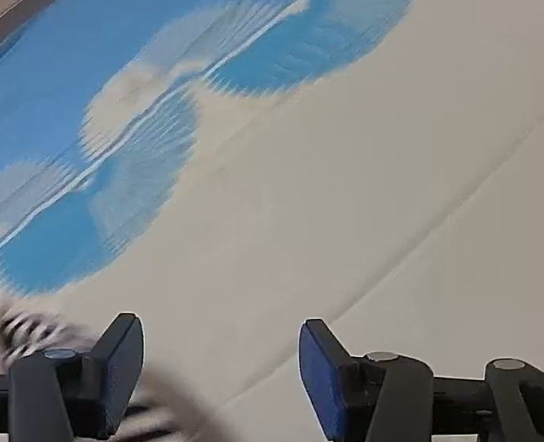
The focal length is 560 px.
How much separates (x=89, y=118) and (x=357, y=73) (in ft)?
1.129

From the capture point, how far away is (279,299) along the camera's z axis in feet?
1.215

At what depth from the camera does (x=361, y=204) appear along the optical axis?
1.286 feet

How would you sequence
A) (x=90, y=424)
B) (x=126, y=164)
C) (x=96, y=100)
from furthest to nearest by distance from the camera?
(x=96, y=100)
(x=126, y=164)
(x=90, y=424)

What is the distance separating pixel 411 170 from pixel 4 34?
42.44 inches

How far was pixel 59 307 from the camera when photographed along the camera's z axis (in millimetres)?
463

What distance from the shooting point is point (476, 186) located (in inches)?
14.04

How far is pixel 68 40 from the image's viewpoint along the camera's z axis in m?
0.889

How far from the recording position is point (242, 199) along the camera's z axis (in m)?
0.448

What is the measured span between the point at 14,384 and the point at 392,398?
58 mm

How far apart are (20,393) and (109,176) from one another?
0.503 meters

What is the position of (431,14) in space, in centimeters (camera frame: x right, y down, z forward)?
(15.1, -18.8, 49.2)

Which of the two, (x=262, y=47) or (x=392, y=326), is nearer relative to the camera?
(x=392, y=326)

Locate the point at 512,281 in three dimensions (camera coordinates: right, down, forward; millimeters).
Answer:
(138, 35, 305)

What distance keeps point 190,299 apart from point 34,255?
0.707 feet

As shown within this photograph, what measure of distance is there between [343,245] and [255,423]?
5.09 inches

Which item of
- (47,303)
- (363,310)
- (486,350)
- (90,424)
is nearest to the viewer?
(90,424)

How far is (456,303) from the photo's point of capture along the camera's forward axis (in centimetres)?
31.3

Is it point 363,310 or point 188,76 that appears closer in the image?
point 363,310

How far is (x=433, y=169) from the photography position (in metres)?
0.382

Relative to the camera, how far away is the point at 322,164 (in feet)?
1.423

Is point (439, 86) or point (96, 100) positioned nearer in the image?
point (439, 86)

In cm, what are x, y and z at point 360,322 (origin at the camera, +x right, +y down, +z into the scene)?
(5.3, 6.0, 33.4)
